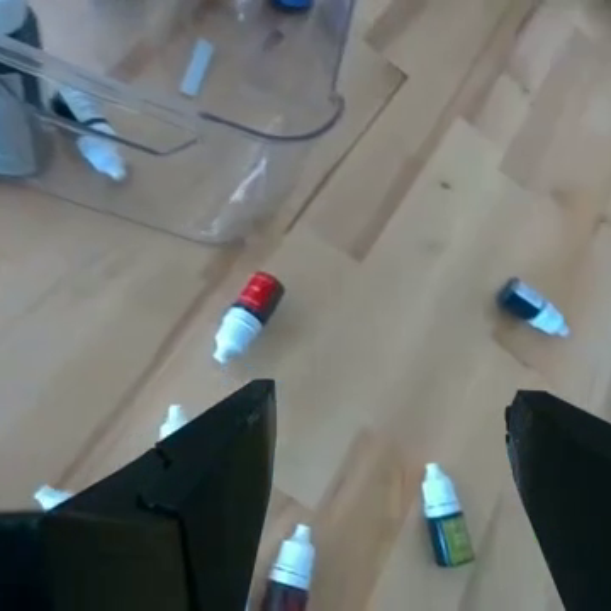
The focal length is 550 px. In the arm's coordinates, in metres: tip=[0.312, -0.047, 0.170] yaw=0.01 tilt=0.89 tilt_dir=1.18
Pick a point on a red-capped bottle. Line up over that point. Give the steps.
Red-capped bottle: pixel (250, 313)
Where the gripper would land: (213, 499)
Gap right in the image ≈ 0.005 m
Gap up in the image ≈ 0.083 m
Image right, in the arm's axes = (cos(yaw), sin(yaw)) = (cos(0.01), sin(0.01)) = (1.000, 0.010)
Image up, in the arm's axes = (-sin(yaw), cos(yaw)) = (-0.010, 1.000)
Move = gap right × image right + gap up × image up = 0.005 × (1.000, 0.010) + 0.083 × (-0.010, 1.000) = (0.004, 0.083) m
Goal = tip + move = (0.312, -0.047) + (0.004, 0.083) = (0.316, 0.036) m
Distance to move = √(0.004² + 0.083²) = 0.083 m
Lined up before the move (within 0.02 m)? 0.083 ≥ 0.02, so no
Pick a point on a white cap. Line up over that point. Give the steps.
White cap: pixel (438, 491)
Where the gripper would land: (213, 499)
Gap right in the image ≈ 0.106 m
Gap up in the image ≈ 0.006 m
Image right, in the arm's axes = (cos(yaw), sin(yaw)) = (cos(0.01), sin(0.01)) = (1.000, 0.010)
Image up, in the arm's axes = (-sin(yaw), cos(yaw)) = (-0.010, 1.000)
Move = gap right × image right + gap up × image up = 0.106 × (1.000, 0.010) + 0.006 × (-0.010, 1.000) = (0.106, 0.007) m
Goal = tip + move = (0.312, -0.047) + (0.106, 0.007) = (0.418, -0.040) m
Distance to move = √(0.106² + 0.007²) = 0.106 m
Lined up before the move (within 0.02 m)? 0.106 ≥ 0.02, so no
